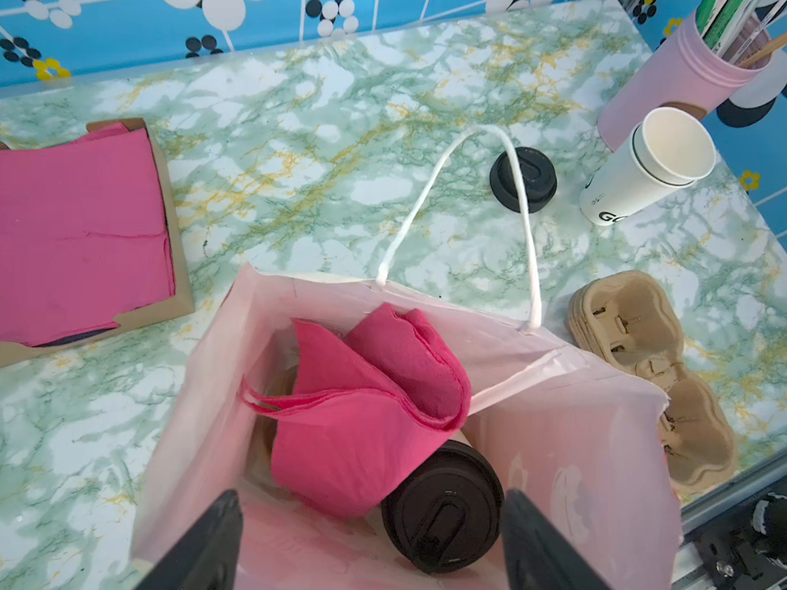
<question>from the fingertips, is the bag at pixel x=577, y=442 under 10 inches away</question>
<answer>yes</answer>
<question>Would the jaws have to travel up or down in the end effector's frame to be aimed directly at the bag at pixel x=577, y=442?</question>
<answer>down</answer>
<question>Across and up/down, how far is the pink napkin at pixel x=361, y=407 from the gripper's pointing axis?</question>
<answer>0.1 inches to the left, 2.0 inches down</answer>
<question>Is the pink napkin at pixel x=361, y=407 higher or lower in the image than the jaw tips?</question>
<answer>higher</answer>
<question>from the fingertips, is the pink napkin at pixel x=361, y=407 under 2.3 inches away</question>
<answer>no</answer>
